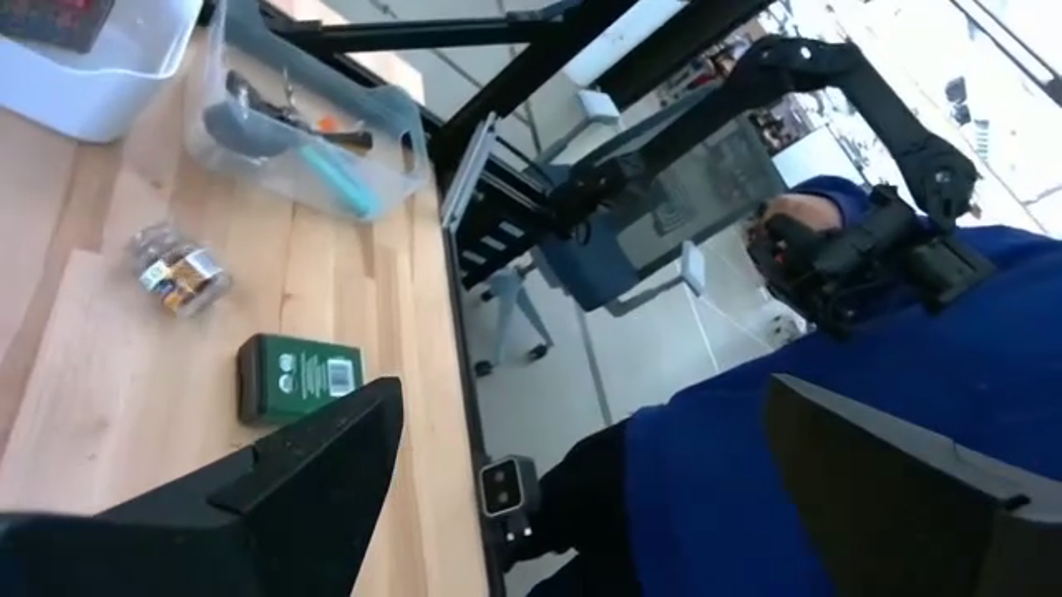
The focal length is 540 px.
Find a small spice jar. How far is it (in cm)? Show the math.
Location: (183, 274)
Endpoints: (139, 232), (209, 302)
Apparent span = sqrt((209 - 139)^2 + (302 - 232)^2) = 99 px
Actual span ≈ 6.7 cm
Distance = focal length * actual span / apparent span = 540 * 6.7 / 99 = 36.5 cm
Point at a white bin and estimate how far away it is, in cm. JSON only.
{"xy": [78, 92], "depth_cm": 32.7}
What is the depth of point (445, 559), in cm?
42.6
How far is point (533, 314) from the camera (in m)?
2.199
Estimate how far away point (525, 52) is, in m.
0.592
